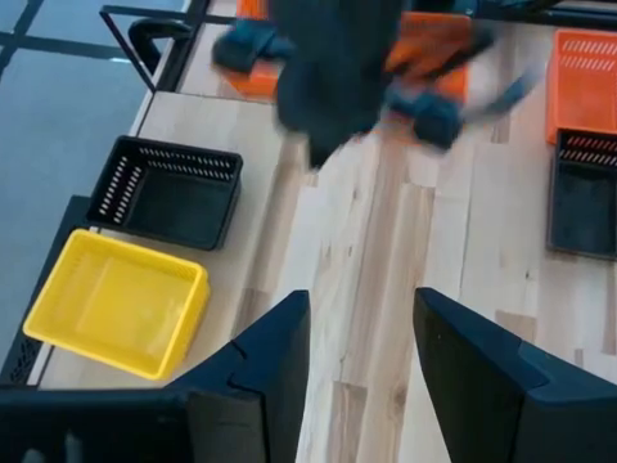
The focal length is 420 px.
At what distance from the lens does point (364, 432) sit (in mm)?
451

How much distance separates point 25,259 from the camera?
151.3 centimetres

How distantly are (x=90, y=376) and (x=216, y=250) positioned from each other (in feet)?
0.692

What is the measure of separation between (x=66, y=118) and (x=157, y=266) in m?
1.585

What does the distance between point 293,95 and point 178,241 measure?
1.029 ft

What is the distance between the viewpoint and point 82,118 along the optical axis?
171.2cm

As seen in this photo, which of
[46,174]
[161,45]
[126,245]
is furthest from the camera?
[46,174]

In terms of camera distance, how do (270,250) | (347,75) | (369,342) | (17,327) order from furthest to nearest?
(17,327) → (270,250) → (369,342) → (347,75)

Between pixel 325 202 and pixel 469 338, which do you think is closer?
pixel 469 338

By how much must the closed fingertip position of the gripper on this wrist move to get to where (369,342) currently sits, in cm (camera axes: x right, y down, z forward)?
(5.8, 11.0, 37.4)

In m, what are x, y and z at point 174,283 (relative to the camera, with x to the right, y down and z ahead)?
(-0.152, 0.059, 0.477)

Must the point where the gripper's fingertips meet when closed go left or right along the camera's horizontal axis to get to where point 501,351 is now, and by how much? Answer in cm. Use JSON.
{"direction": "right", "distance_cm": 1.9}

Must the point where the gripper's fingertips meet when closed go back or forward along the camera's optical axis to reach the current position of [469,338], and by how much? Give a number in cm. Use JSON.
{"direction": "back", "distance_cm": 3.5}

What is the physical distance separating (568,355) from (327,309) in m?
0.279

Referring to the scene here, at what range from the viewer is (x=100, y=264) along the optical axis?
46.9cm

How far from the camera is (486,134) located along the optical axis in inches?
22.13

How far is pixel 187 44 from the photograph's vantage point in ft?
2.163

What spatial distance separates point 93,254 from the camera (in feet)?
1.498

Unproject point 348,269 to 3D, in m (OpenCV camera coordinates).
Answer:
(0.051, 0.047, 0.517)

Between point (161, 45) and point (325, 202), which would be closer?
point (325, 202)

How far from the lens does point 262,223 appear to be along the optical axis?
53.8 centimetres

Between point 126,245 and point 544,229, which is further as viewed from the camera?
point 544,229

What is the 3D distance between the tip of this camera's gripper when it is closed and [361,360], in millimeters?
393

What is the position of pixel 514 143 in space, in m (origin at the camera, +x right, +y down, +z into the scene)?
(0.280, -0.119, 0.553)

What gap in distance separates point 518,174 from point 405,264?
0.196 metres

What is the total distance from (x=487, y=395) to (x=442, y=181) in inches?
20.03

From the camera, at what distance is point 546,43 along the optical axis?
0.605m
